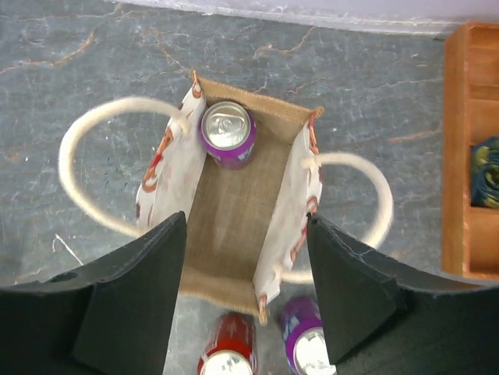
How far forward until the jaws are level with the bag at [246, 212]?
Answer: 16.5cm
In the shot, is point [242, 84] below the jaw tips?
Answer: no
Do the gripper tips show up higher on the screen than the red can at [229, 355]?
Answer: yes
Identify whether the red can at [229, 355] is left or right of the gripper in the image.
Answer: left
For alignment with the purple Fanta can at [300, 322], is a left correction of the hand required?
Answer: no
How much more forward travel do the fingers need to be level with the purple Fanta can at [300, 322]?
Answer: 1.3cm
